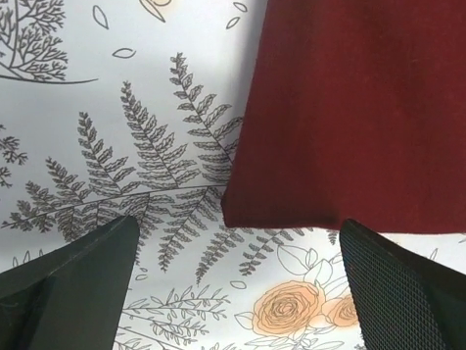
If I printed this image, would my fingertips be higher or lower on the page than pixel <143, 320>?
higher
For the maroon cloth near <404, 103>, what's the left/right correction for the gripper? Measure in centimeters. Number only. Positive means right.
6.5
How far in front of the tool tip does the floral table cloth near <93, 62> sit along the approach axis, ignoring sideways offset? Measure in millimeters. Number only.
24
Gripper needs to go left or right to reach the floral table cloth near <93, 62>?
left
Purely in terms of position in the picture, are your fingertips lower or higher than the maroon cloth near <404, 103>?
lower
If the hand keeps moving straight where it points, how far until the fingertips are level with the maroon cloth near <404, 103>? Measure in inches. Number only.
1.4
